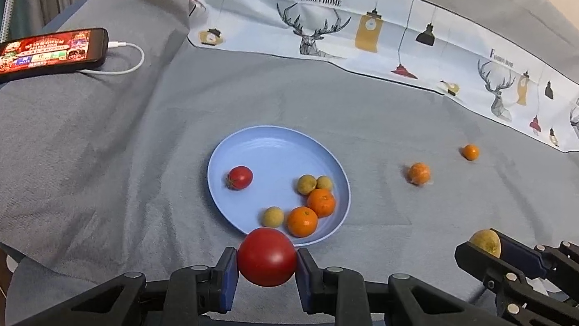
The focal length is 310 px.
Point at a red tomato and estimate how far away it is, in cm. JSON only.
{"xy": [266, 254], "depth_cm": 13.6}
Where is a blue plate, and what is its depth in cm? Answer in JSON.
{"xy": [278, 156], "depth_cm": 45.1}
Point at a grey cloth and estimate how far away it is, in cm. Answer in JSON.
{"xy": [87, 174], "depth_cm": 27.0}
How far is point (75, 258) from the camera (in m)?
0.24
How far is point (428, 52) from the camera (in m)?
0.70
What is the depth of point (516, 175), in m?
0.56
